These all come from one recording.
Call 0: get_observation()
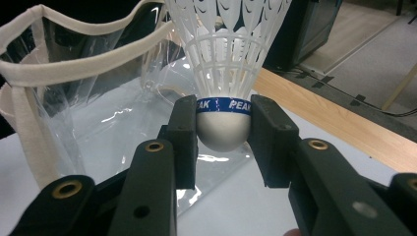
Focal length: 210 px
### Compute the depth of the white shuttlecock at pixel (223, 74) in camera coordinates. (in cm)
10

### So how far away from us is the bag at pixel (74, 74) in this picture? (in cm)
11

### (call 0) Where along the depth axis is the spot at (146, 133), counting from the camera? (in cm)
34

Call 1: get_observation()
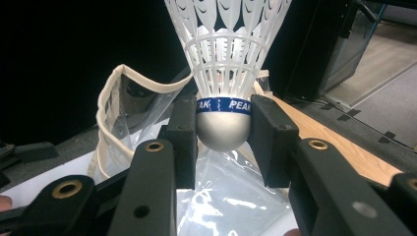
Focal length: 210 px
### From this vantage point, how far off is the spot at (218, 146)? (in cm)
10

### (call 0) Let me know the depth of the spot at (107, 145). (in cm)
33

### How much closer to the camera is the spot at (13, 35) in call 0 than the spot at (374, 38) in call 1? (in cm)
240

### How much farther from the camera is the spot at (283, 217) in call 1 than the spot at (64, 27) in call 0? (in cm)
9

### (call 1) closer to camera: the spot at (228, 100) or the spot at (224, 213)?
spot at (228, 100)

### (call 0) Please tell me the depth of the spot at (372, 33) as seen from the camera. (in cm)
211

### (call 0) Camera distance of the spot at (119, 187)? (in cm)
7

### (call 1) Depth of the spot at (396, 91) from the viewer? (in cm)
175

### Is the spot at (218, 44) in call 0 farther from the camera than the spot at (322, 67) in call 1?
No.

